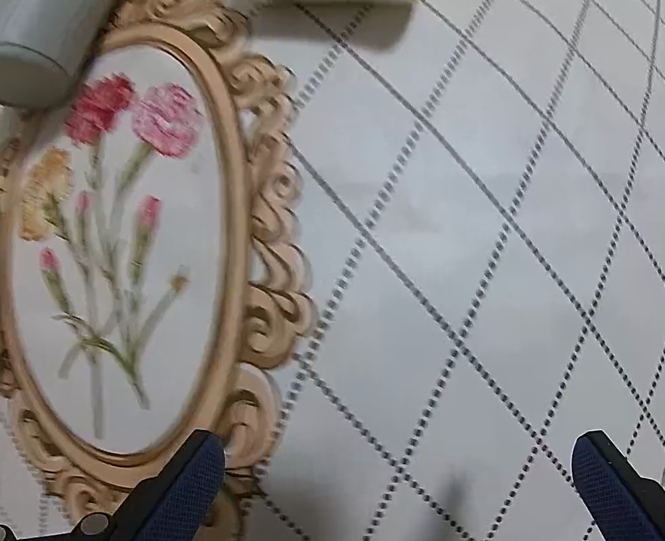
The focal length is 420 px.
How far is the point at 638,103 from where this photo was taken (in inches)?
7.27

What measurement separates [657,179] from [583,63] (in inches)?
3.15

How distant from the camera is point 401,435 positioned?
0.551 ft

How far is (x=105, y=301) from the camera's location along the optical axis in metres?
0.18

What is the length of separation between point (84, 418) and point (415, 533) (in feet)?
0.56

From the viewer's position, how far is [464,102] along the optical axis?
0.19 meters

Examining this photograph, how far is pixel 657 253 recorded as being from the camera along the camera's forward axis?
0.566 feet

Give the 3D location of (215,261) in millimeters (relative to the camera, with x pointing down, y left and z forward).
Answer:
(-5, 52, 181)

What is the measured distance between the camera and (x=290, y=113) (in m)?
0.19

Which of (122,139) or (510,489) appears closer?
(510,489)

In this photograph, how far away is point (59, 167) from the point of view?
0.19 meters

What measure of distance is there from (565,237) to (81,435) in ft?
0.85

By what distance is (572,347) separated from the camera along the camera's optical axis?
16.9 cm

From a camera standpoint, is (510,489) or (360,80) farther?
(360,80)

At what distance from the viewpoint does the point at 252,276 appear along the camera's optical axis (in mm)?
180

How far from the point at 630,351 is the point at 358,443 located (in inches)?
5.62

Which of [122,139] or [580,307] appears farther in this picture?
[122,139]

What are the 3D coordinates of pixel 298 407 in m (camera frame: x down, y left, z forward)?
(0.058, 0.015, 0.171)

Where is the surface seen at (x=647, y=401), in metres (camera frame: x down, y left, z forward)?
(0.065, -0.161, 0.163)

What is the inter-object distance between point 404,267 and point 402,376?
46 mm

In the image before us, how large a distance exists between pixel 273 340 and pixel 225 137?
0.10 m
